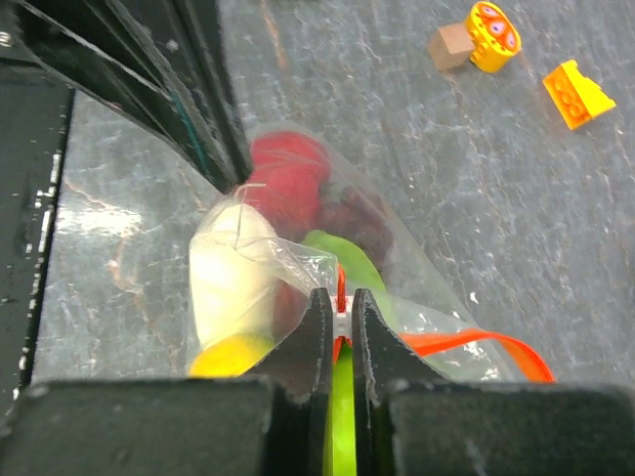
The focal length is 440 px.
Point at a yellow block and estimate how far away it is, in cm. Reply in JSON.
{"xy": [580, 97], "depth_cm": 45.6}
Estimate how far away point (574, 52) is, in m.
0.508
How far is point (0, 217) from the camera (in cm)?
32.3
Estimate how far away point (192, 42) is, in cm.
12.6
